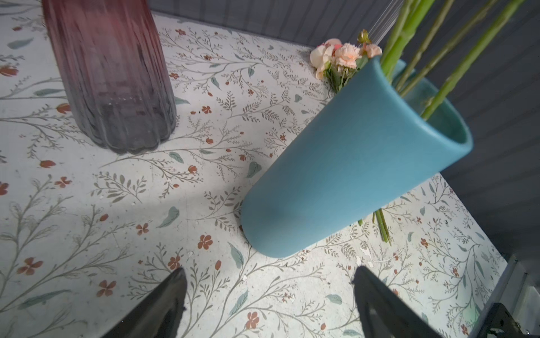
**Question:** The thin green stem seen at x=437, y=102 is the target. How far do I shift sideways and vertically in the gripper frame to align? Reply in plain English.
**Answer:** The sideways and vertical offset from the gripper's axis to the thin green stem seen at x=437, y=102 is 101 millimetres to the right and 70 millimetres up.

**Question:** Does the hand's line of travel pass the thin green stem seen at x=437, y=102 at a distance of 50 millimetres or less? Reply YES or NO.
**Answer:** NO

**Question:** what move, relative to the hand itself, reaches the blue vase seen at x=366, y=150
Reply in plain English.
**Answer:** 51 millimetres to the right, 51 millimetres up and 31 millimetres forward to get there.

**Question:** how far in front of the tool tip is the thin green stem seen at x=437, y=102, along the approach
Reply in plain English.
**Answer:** About 55 millimetres.

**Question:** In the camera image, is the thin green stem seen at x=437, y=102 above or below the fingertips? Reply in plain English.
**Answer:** In the camera image, the thin green stem seen at x=437, y=102 is above the fingertips.

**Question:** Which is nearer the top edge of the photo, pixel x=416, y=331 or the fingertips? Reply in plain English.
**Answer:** The fingertips are closer to the top edge than pixel x=416, y=331.

